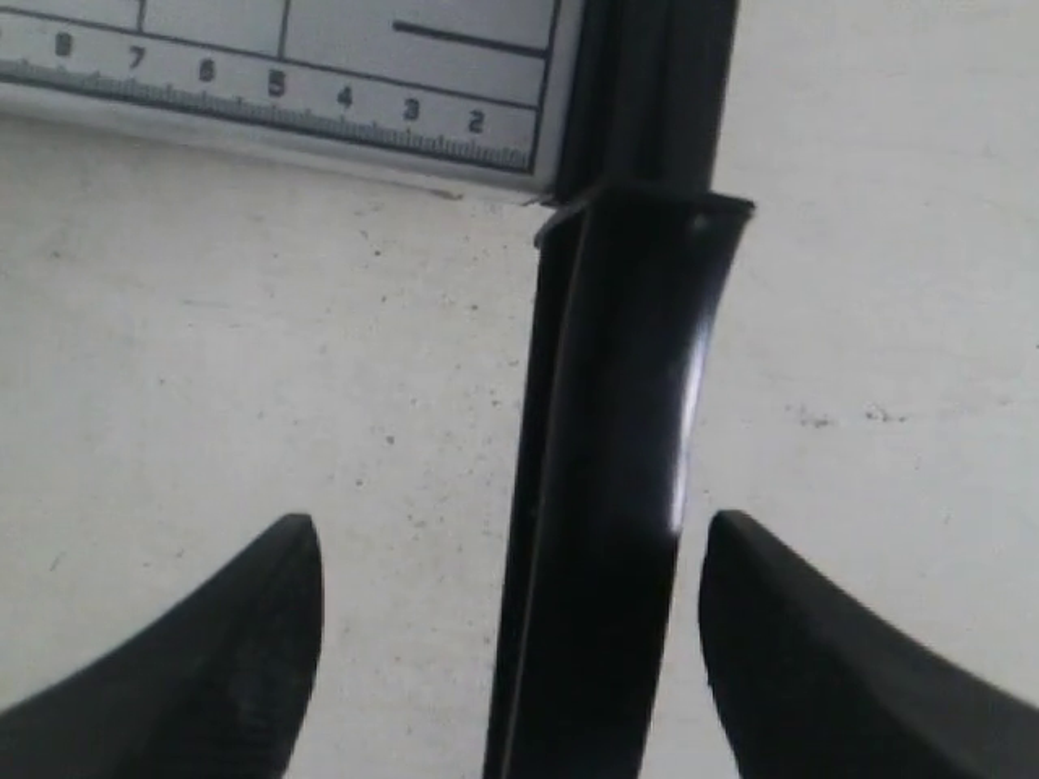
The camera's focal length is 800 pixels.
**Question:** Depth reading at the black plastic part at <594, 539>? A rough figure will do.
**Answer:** around 0.10 metres

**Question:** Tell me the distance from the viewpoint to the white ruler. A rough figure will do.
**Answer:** around 0.12 metres

